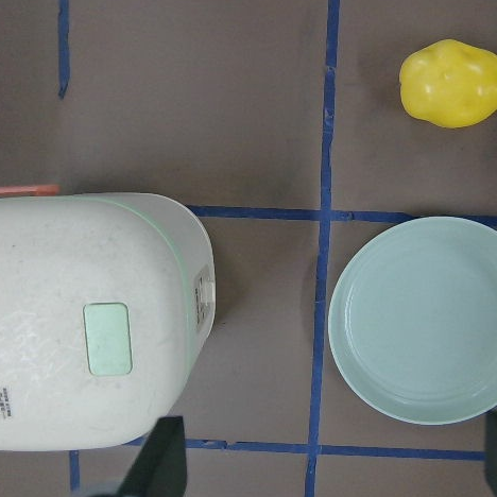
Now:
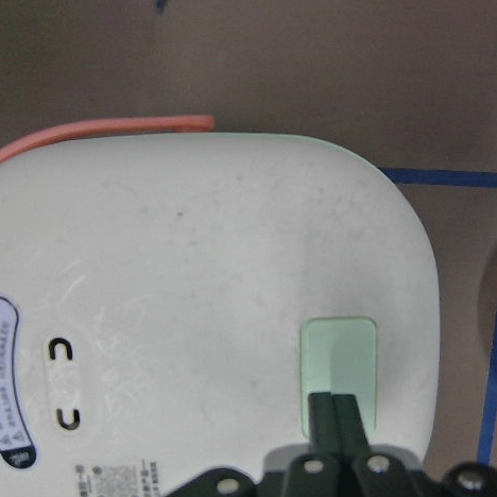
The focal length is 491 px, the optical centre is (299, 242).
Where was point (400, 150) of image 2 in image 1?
[236, 194]
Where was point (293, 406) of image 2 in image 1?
[81, 353]
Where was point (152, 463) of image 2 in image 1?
[4, 388]
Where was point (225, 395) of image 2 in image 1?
[43, 348]
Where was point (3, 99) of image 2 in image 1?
out of view
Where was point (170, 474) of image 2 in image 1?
[15, 395]
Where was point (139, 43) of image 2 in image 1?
[48, 121]
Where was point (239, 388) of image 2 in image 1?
[50, 343]
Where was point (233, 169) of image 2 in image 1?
[44, 220]
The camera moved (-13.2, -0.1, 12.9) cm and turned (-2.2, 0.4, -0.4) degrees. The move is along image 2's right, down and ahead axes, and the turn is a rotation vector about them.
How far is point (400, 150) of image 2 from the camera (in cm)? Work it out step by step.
Same point in image 1: (236, 194)
Lens distortion: small
Without the rotation = (236, 194) rotated by (2.2, -0.4, 0.4) degrees = (233, 174)
Parallax in x = 233 - 400 = -167 px
Pixels from centre = 233 - 299 = -66 px
Depth = (focal length × move right - pixels from centre × move ahead) / parallax = (491 × (-13.2) - (-66) × 12.9) / (-167) = (-6481.2 - (-851.4)) / (-167) = -5629.8 / (-167) = 33.7 cm
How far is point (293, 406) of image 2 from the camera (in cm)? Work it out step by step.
Same point in image 1: (81, 353)
Lens distortion: small
Without the rotation = (81, 353) rotated by (2.2, -0.4, 0.4) degrees = (78, 332)
Parallax in x = 78 - 293 = -215 px
Pixels from centre = 78 - 299 = -221 px
Depth = (focal length × move right - pixels from centre × move ahead) / parallax = (491 × (-13.2) - (-221) × 12.9) / (-215) = (-6481.2 - (-2850.9)) / (-215) = -3630.3 / (-215) = 16.9 cm
